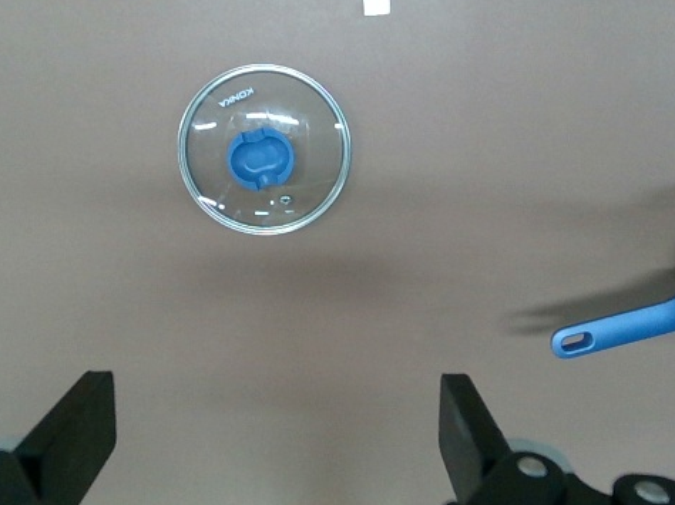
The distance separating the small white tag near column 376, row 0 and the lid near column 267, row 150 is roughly 17.9 centimetres.
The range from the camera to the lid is 50.3 centimetres.
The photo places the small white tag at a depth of 52.8 centimetres.
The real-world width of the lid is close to 17.0 centimetres.
